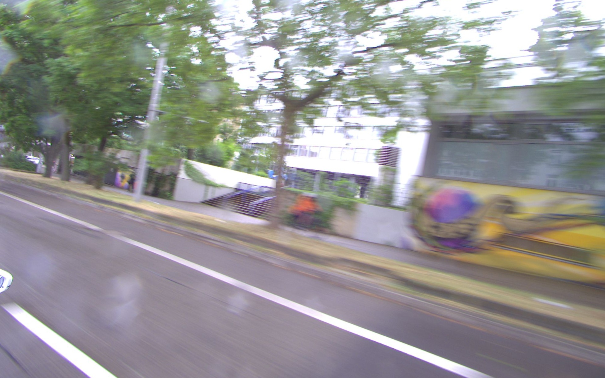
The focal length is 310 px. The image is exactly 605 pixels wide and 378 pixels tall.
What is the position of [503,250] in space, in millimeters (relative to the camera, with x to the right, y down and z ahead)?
(7132, 1824, 11094)

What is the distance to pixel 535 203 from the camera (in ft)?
35.0

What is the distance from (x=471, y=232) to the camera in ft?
38.8

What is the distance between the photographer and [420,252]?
12778 millimetres

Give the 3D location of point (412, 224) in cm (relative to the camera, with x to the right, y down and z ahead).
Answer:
(467, 112, 1334)

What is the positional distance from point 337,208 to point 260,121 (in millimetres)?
5775

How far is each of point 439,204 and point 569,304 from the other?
6836 millimetres

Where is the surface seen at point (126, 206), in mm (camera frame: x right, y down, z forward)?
(-7006, 329, 12309)

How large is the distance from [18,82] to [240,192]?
50.3ft

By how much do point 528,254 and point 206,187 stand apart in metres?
23.1

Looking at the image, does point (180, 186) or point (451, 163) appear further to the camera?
point (180, 186)

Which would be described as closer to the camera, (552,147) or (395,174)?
(552,147)

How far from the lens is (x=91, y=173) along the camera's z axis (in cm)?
1692

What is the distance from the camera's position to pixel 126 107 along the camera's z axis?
14664mm

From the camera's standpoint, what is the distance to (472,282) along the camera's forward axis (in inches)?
270

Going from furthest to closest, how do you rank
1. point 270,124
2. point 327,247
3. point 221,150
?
point 221,150 → point 270,124 → point 327,247

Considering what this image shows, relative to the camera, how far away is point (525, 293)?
661 cm

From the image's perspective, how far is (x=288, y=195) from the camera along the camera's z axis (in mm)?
18797

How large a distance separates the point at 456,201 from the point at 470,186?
72 cm

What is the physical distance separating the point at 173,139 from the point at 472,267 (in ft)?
36.6

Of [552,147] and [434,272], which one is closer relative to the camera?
[434,272]

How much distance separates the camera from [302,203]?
1272cm

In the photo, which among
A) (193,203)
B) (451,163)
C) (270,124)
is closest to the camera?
(451,163)
